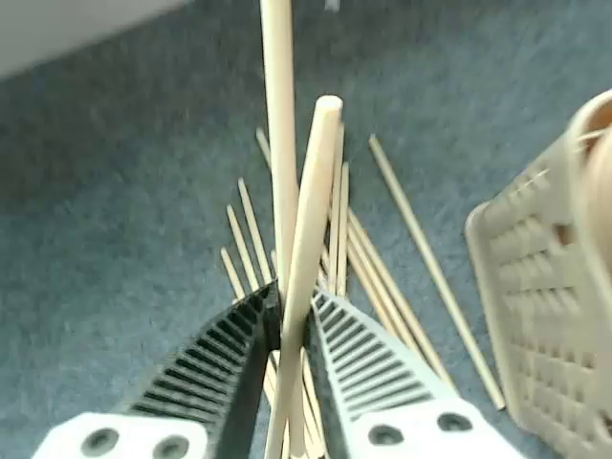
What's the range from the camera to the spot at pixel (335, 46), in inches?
12.5 inches
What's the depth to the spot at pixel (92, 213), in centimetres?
33.6 centimetres
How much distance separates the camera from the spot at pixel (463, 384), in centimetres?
27.8 centimetres
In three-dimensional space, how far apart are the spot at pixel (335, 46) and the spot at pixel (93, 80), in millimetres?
194 millimetres
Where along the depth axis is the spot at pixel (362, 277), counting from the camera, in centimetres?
29.6 centimetres
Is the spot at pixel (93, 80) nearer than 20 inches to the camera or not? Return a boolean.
true
